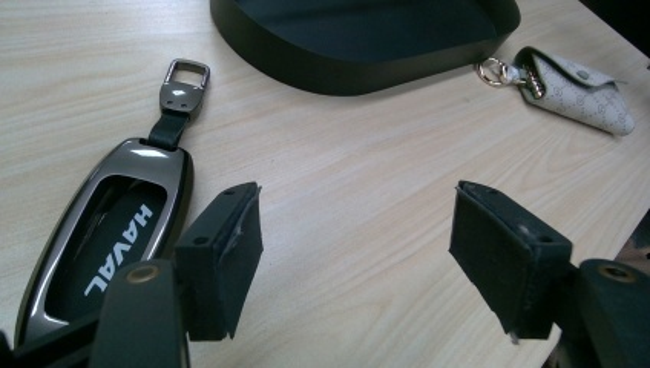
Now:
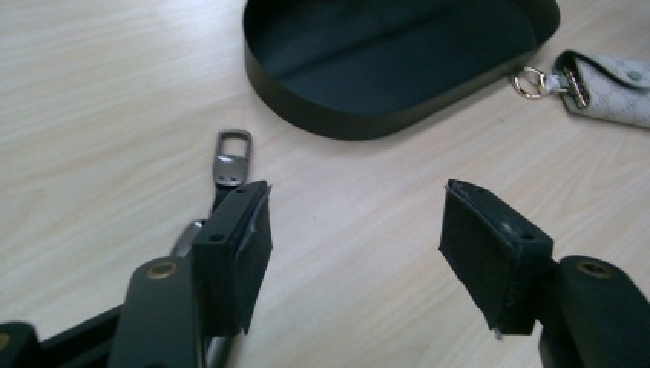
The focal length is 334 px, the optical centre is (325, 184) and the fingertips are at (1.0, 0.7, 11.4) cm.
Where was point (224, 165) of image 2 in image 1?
[175, 94]
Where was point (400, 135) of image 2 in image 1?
[370, 97]
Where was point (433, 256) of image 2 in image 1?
[399, 213]
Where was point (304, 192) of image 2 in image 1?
[264, 134]
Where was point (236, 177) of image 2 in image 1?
[187, 104]
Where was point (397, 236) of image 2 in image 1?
[362, 189]
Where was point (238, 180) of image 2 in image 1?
[189, 107]
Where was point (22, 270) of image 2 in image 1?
out of view
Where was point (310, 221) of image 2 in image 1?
[269, 163]
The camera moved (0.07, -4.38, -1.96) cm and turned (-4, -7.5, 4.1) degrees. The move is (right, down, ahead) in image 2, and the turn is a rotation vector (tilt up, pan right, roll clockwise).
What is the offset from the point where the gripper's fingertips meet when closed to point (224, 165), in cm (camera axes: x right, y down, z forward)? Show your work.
Same point in image 1: (175, 94)
Lens distortion: small
Corrected for the turn = (175, 94) rotated by (4, 7.5, -4.1) degrees = (216, 83)
Disparity in y = 83 - 165 = -82 px
Pixels from centre = 83 - 184 = -101 px
Depth = (focal length · move down - pixels from centre · move ahead) / disparity = (334 · (-4.38) - (-101) · (-1.96)) / (-82) = (-1462.92 - 197.96) / (-82) = -1660.88 / (-82) = 20.3 cm
Right of the camera = (x - centre x) · depth / focal length = (224 - 325) · 20.3 / 334 = -6.1 cm
Down from the camera = (y - centre y) · depth / focal length = (165 - 184) · 20.3 / 334 = -1.2 cm
Offset = (right, down, depth) - fingertips = (-6.1, -1.2, 20.3) - (1.0, 0.7, 11.4) = (-7.1, -1.9, 8.9) cm
Is that point where the fingertips would close? no
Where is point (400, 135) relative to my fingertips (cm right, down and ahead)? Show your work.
Same point in image 1: (370, 97)
Lens distortion: small
Corrected for the turn = (370, 97) rotated by (4, 7.5, -4.1) degrees = (409, 64)
Disparity in y = 64 - 135 = -71 px
Pixels from centre = 64 - 184 = -120 px
Depth = (focal length · move down - pixels from centre · move ahead) / disparity = (334 · (-4.38) - (-120) · (-1.96)) / (-71) = (-1462.92 - 235.2) / (-71) = -1698.12 / (-71) = 23.9 cm
Right of the camera = (x - centre x) · depth / focal length = (400 - 325) · 23.9 / 334 = 5.4 cm
Down from the camera = (y - centre y) · depth / focal length = (135 - 184) · 23.9 / 334 = -3.5 cm
Offset = (right, down, depth) - fingertips = (5.4, -3.5, 23.9) - (1.0, 0.7, 11.4) = (4.4, -4.2, 12.5) cm
Is that point where the fingertips would close? no
